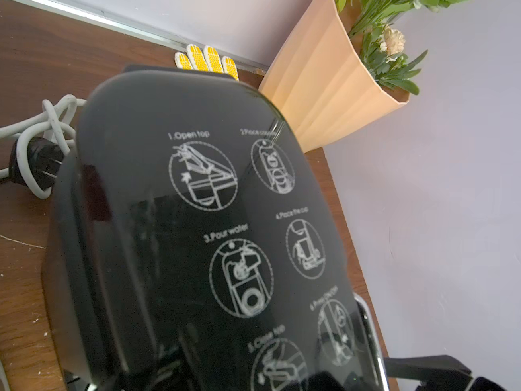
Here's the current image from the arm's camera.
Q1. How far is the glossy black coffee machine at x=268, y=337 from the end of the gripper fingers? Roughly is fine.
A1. Around 3 centimetres to the glossy black coffee machine at x=268, y=337.

